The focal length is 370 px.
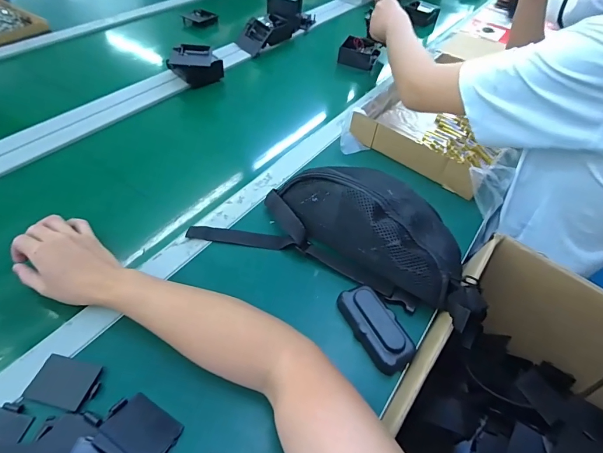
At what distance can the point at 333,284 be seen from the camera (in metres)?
0.477

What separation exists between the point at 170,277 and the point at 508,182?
533 millimetres

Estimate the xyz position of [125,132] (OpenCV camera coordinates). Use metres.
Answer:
(-0.347, -0.185, 0.729)

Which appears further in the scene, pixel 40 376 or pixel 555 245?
pixel 555 245

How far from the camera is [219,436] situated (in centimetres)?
35.3

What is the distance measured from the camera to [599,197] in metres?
0.546

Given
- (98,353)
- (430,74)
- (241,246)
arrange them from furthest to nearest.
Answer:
(430,74) → (241,246) → (98,353)

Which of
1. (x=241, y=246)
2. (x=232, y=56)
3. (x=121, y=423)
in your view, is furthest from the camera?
(x=232, y=56)

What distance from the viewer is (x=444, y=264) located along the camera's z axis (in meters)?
0.434

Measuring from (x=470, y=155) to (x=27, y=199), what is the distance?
0.733 m

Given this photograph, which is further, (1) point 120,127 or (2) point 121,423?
(1) point 120,127

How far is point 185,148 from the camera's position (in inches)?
33.29

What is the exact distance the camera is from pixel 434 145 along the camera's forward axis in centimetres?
67.1

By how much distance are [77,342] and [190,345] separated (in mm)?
134

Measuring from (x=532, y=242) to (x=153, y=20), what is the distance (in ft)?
3.747

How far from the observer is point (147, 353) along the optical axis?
0.404 metres

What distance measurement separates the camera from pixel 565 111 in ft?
1.616

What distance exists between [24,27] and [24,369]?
942 millimetres

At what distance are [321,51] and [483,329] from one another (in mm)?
1065

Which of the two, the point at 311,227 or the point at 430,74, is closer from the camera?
the point at 311,227

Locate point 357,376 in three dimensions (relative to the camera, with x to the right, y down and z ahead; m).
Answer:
(0.063, 0.169, 0.410)

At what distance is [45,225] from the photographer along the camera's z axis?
45.4 cm

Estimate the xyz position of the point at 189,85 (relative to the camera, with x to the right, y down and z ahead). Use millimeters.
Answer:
(-239, -301, 787)
